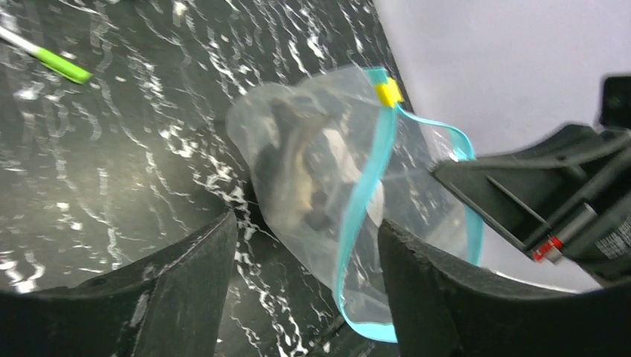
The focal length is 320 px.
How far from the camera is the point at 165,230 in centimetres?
35.3

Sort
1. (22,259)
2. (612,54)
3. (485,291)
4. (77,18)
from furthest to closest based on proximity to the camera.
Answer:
(612,54) → (77,18) → (22,259) → (485,291)

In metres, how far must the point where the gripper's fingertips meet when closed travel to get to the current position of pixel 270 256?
0.299

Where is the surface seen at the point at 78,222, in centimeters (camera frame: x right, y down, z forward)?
(-22.1, 3.9, 30.4)

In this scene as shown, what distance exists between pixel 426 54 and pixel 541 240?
0.595m

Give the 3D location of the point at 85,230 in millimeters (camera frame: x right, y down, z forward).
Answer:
(-217, 47, 307)

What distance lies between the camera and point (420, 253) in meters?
0.096

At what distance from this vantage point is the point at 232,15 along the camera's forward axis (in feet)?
1.490

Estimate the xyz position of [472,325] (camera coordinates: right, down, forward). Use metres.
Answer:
(0.031, 0.027, 0.060)

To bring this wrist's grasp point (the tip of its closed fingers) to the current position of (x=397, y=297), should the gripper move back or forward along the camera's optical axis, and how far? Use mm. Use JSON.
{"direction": "back", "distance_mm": 36}

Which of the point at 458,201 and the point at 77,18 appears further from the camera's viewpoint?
the point at 77,18

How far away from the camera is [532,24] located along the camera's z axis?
22.24 inches

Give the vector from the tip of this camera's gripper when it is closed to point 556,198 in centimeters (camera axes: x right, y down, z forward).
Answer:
(17.3, -0.7, 7.1)

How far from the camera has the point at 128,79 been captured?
0.353 meters

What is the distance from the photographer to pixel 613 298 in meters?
0.036

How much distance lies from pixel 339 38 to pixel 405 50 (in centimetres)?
21.5

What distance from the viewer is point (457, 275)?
7.9 centimetres

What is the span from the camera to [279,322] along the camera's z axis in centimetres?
42.5

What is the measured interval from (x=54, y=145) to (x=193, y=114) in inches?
5.68

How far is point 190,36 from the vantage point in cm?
40.9

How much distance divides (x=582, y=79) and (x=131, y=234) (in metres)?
0.725

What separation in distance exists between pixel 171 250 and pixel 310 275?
0.390 meters

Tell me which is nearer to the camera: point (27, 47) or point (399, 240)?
point (399, 240)

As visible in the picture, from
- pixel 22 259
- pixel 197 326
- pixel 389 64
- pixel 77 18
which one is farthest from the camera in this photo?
pixel 389 64

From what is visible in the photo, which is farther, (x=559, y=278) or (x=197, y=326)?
(x=559, y=278)

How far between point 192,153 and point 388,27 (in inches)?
21.78

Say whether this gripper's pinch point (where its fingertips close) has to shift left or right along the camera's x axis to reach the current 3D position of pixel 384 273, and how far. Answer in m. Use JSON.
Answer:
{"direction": "right", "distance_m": 0.033}
